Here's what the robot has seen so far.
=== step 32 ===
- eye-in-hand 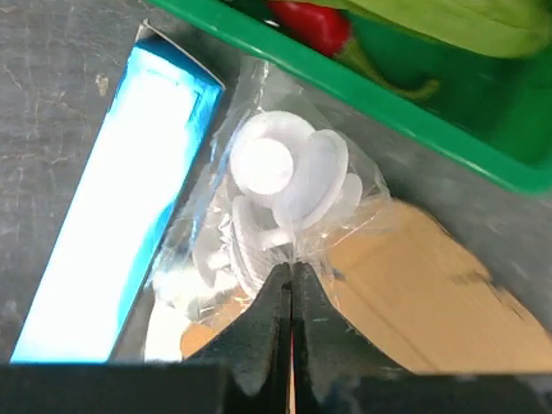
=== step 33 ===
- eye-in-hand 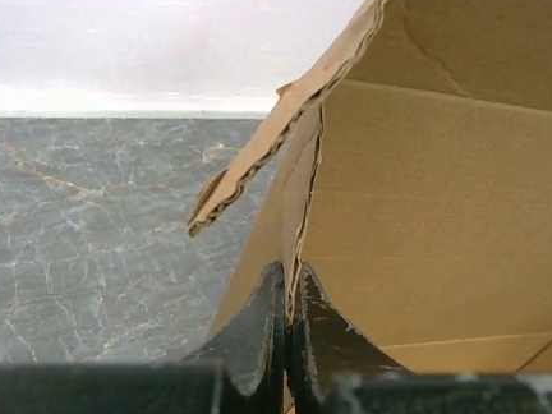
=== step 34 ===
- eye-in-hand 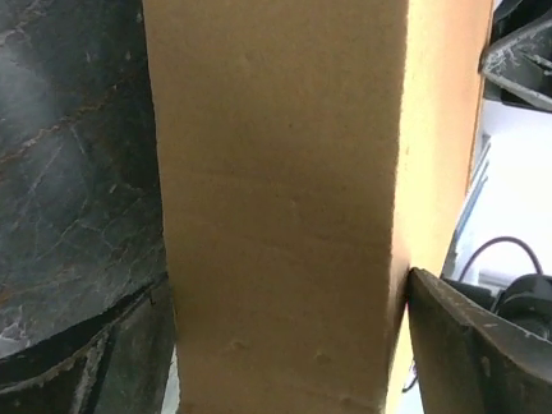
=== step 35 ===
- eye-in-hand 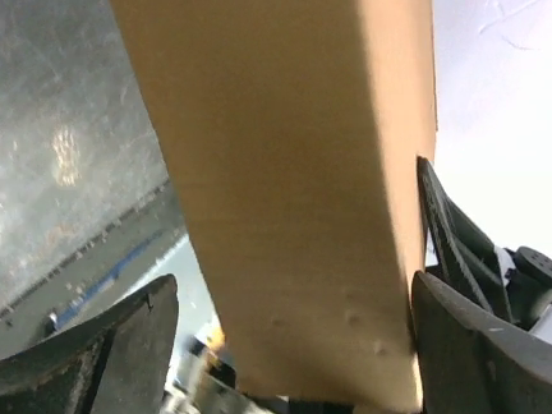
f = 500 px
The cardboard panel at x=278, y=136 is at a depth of 4 inches.
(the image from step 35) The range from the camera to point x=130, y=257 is 19 inches.
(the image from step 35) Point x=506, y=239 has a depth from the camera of 33 inches.
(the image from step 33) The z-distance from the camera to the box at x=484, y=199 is 7 inches.
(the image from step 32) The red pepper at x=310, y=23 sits 8 inches from the camera.
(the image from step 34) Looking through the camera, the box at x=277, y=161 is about 4 inches away.
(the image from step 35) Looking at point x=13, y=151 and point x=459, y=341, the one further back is point x=13, y=151.
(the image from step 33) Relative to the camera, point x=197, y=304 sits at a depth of 14 inches.
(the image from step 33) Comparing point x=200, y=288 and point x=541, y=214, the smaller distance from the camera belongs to point x=541, y=214.
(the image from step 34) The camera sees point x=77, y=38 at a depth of 6 inches.
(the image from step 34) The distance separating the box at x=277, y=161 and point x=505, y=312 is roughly 17 inches.
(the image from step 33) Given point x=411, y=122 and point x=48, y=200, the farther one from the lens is point x=48, y=200.
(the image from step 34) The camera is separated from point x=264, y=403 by 5 inches.
